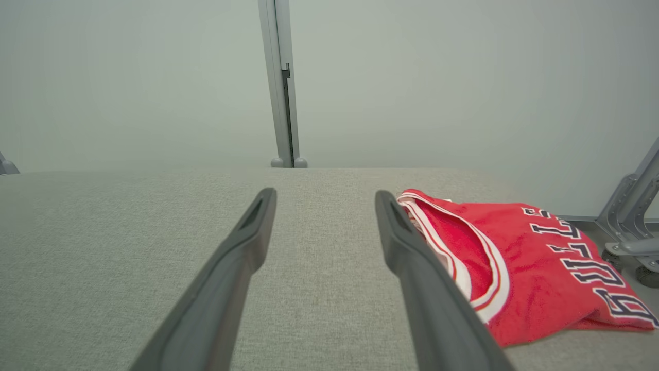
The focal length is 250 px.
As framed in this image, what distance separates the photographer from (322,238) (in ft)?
0.94

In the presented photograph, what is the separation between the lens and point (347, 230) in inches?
11.81

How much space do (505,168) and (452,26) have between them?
0.42 metres

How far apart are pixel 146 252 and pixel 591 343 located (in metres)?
0.43

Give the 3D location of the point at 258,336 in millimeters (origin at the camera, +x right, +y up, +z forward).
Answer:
(-55, -123, 198)

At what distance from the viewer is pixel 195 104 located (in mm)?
679

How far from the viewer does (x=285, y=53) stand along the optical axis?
1.998 ft

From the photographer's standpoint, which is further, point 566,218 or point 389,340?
point 566,218

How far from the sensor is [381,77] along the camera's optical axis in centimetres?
61.7

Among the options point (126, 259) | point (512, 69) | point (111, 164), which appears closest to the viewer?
point (126, 259)

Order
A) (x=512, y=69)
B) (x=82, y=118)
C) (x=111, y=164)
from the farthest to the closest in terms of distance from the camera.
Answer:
(x=111, y=164)
(x=82, y=118)
(x=512, y=69)

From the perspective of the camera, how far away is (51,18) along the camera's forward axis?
0.58m

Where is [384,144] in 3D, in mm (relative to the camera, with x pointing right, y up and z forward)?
(158, 105, 707)

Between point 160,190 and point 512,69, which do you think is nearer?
point 160,190

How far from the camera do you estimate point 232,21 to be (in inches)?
22.65

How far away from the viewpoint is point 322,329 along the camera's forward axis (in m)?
0.20

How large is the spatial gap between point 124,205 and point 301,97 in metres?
0.45

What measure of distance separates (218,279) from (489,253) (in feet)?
0.84

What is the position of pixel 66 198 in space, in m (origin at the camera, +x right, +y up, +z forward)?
(-0.405, -0.026, 0.375)

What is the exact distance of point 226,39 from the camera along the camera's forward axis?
0.59m

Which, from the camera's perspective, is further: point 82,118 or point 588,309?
point 82,118

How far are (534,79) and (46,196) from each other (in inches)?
39.72

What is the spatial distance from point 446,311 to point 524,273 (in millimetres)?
231
